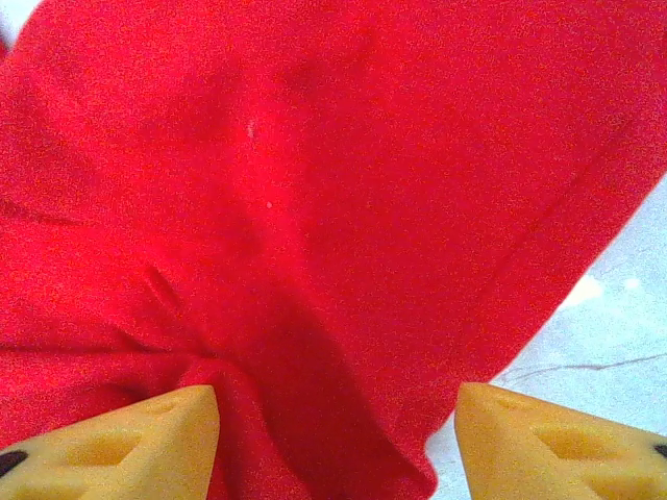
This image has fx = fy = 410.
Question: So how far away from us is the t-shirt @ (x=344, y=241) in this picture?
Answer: 5.0 inches

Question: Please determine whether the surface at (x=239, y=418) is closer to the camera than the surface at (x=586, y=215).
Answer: no

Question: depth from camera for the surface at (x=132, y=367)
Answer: 5.5 inches

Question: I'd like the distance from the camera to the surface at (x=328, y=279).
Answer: 5.1 inches

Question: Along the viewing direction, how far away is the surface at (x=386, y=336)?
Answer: 5.1 inches

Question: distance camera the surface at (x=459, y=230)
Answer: 4.8 inches

